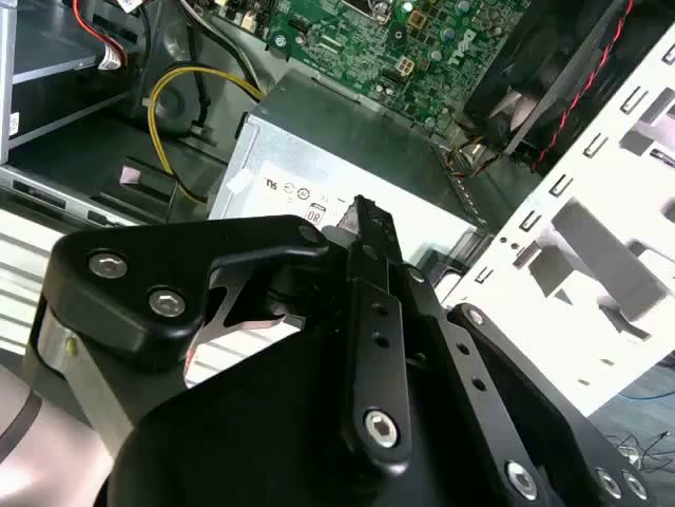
what depth is the green motherboard at (423, 48) at
A rough figure will do. Spell it out.
thirty-one centimetres
depth from camera for the spot at (69, 464)
A rough figure will do. Spell it out.
thirty-seven centimetres
Is the spot at (582, 305) farther from the camera than the spot at (480, 429)?
yes
Would you say the spot at (483, 242) is behind the spot at (594, 102), depth-wise, from the camera's view?
yes
Which has more distance from the camera: the spot at (581, 27) or the spot at (150, 397)?
the spot at (581, 27)
how far apart the green motherboard at (423, 48) and the spot at (483, 242)
A rough figure will do. Spell it out.
seventeen centimetres
